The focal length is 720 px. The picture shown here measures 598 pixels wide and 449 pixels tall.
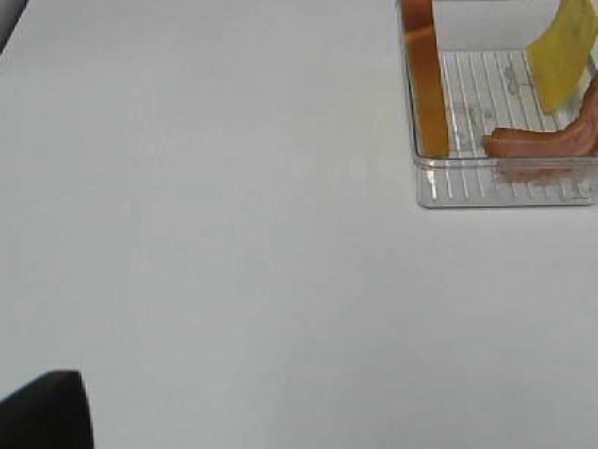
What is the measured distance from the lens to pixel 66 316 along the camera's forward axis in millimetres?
434

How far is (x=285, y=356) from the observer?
16.03 inches

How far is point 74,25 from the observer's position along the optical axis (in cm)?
63.1

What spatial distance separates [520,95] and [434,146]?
0.361ft

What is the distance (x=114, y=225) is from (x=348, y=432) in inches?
8.23

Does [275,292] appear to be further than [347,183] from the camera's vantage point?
No

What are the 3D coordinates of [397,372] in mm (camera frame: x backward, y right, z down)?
(-396, 55, 83)

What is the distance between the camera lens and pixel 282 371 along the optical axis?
40.1 cm

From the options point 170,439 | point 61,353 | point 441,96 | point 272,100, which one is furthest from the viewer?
point 272,100

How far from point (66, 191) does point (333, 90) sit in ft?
0.688

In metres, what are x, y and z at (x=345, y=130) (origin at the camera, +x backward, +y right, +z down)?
(-0.531, 0.035, -0.070)

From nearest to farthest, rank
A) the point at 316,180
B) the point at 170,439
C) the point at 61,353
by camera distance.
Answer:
the point at 170,439
the point at 61,353
the point at 316,180

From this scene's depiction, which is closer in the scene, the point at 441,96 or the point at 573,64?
the point at 441,96

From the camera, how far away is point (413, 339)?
16.12 inches

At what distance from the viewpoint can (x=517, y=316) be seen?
0.416m

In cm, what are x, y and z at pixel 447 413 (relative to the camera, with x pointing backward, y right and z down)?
(-37.7, 7.9, 10.1)

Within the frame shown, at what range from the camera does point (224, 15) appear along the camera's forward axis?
634 millimetres

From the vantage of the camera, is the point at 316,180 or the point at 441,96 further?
the point at 316,180

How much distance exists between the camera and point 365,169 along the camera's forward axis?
50.3cm

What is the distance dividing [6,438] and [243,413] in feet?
0.977

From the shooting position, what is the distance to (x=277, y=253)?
0.457 meters

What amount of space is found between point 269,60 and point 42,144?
0.185 metres

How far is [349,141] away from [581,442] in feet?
0.854
